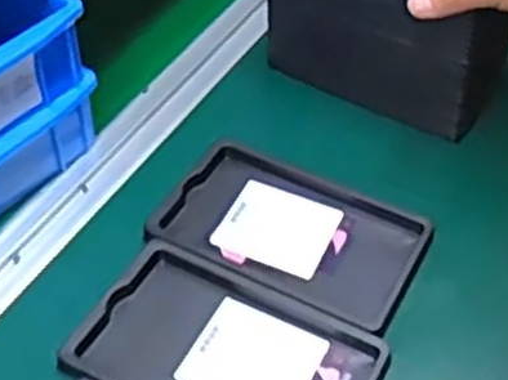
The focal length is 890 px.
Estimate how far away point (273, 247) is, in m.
0.56
